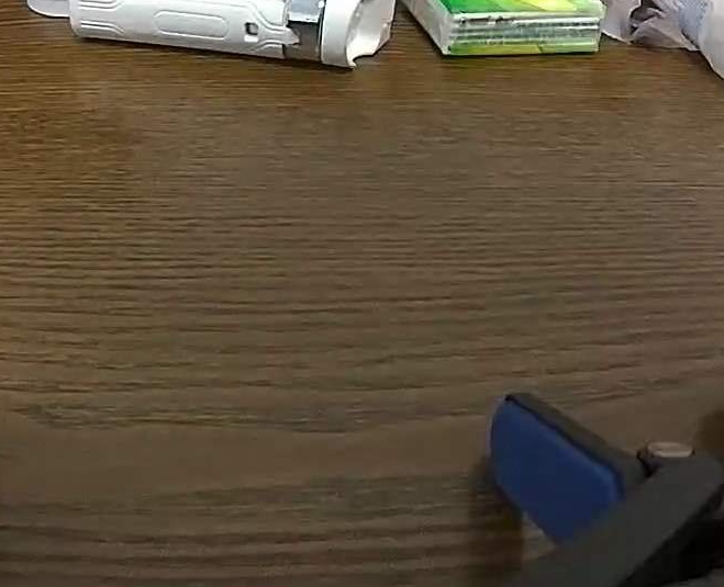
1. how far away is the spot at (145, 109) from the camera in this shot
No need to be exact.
Looks like 24 centimeters.
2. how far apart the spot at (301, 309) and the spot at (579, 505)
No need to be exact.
They're about 9 centimeters apart.
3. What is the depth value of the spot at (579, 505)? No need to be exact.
Roughly 12 centimeters.
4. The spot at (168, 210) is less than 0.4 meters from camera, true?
Yes
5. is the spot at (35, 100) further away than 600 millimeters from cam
No
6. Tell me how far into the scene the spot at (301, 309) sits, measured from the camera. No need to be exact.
That's 19 centimeters.
